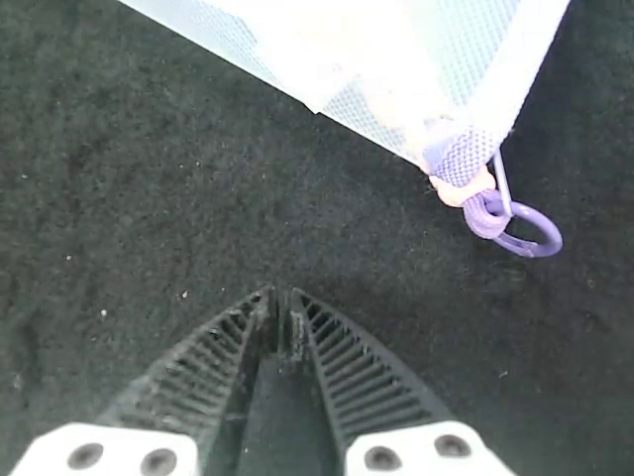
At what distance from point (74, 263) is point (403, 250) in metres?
0.102

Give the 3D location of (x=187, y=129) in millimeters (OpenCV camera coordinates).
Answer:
(-39, -32, 142)

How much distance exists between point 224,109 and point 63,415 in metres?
0.105

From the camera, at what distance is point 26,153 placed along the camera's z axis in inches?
5.54

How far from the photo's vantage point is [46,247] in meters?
0.139

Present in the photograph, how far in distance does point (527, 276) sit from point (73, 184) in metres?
0.144

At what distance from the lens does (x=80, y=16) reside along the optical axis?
0.471 feet

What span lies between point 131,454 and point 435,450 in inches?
2.03

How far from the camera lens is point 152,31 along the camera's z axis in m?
0.144

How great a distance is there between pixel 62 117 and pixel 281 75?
0.070m

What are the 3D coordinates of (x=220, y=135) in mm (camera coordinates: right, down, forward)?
(-29, -30, 142)

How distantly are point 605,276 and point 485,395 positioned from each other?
53 mm

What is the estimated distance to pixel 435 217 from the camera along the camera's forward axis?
5.58 inches

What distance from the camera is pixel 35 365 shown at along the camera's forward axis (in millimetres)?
136

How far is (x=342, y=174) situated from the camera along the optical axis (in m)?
0.142

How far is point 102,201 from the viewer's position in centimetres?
14.0

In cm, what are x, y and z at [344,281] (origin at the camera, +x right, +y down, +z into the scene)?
(1.0, 1.5, 14.0)

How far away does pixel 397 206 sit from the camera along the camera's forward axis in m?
0.142
